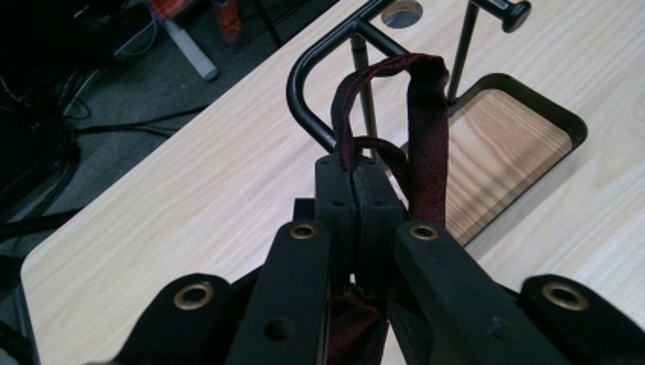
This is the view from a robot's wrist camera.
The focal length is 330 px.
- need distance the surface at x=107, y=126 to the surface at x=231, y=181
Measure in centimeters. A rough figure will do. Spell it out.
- One hundred twenty-eight centimetres.
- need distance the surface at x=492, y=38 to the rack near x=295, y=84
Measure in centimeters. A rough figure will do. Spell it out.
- Thirty-one centimetres.
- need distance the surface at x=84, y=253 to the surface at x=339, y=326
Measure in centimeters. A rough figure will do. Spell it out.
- Forty centimetres.
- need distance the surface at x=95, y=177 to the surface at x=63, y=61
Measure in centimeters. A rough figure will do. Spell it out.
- Fifty-nine centimetres.
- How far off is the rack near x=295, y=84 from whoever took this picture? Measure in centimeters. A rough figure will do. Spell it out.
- Fourteen centimetres.
